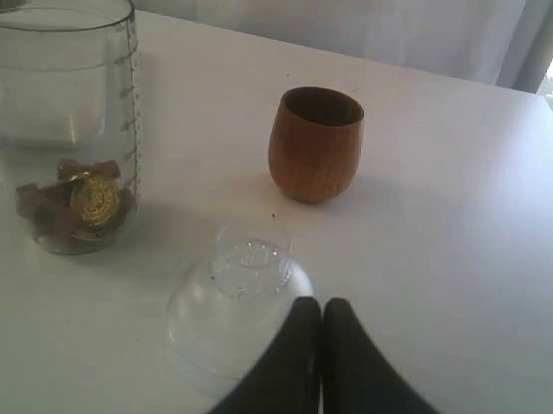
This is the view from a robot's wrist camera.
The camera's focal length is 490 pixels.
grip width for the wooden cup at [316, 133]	7.3 centimetres
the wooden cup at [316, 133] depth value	36.5 centimetres
